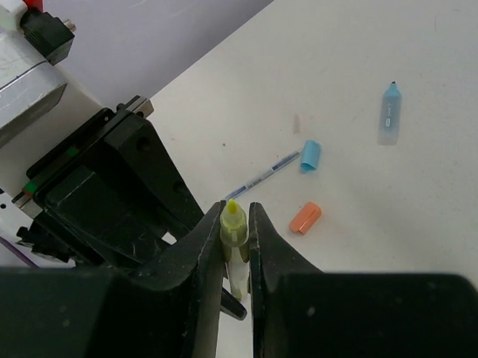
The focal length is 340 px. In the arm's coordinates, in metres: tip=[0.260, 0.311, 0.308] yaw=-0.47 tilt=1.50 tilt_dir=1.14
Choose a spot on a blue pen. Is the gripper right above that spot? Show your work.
Blue pen: at (389, 121)
Spot straight below the gripper: (353, 327)
Offset right in the picture ≈ 0.089 m
Offset up in the picture ≈ 0.246 m
Picture right, in the arm's axes = (cos(yaw), sin(yaw)) = (cos(-0.47), sin(-0.47)) = (0.892, -0.453)
Picture up, in the arm's axes = (-sin(yaw), cos(yaw)) = (0.453, 0.892)
Move = offset right × picture right + offset up × picture up = 0.089 × (0.892, -0.453) + 0.246 × (0.453, 0.892) = (0.191, 0.179) m
Goal = tip + move = (0.260, 0.311) + (0.191, 0.179) = (0.451, 0.490) m
Length of the move = √(0.191² + 0.179²) = 0.262 m
Lined up (within 0.02 m)? 0.262 ≥ 0.02, so no
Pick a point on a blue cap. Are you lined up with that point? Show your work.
Blue cap: at (312, 149)
Spot straight below the gripper: (353, 327)
Offset right in the picture ≈ -0.018 m
Offset up in the picture ≈ 0.228 m
Picture right, in the arm's axes = (cos(yaw), sin(yaw)) = (cos(-0.47), sin(-0.47)) = (0.892, -0.453)
Picture up, in the arm's axes = (-sin(yaw), cos(yaw)) = (0.453, 0.892)
Move = offset right × picture right + offset up × picture up = -0.018 × (0.892, -0.453) + 0.228 × (0.453, 0.892) = (0.087, 0.212) m
Goal = tip + move = (0.260, 0.311) + (0.087, 0.212) = (0.347, 0.523) m
Length of the move = √(0.087² + 0.212²) = 0.229 m
Lined up (within 0.02 m)? 0.229 ≥ 0.02, so no
